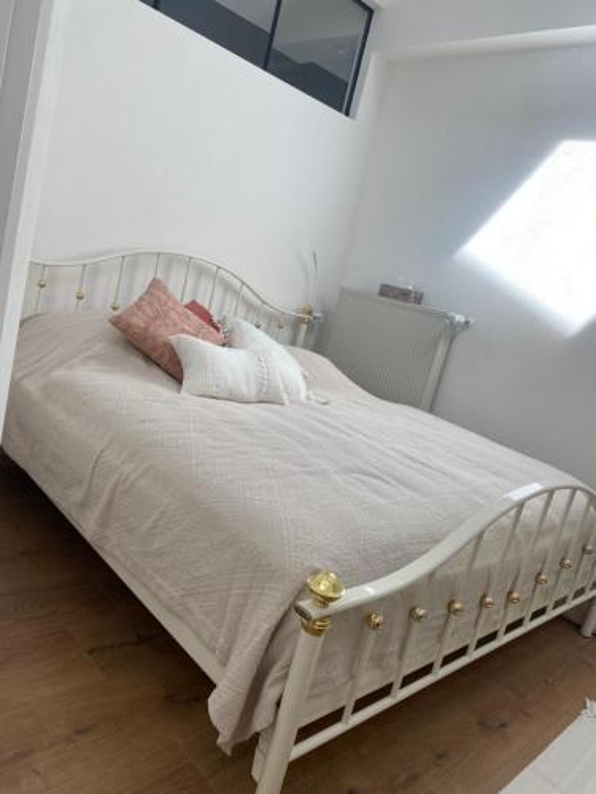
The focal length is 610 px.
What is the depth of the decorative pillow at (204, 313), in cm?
262.7
